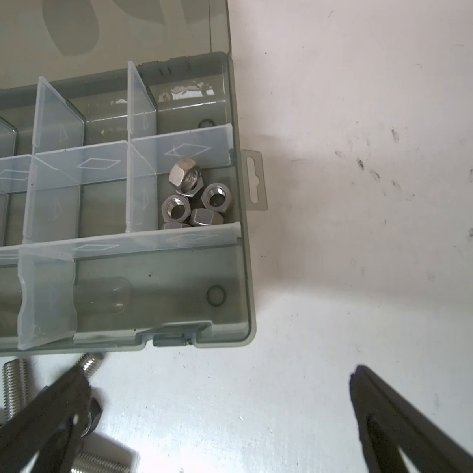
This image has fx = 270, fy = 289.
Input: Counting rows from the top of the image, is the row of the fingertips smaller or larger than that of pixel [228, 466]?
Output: smaller
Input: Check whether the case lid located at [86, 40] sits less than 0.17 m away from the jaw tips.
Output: no
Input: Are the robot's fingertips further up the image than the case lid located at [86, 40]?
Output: no
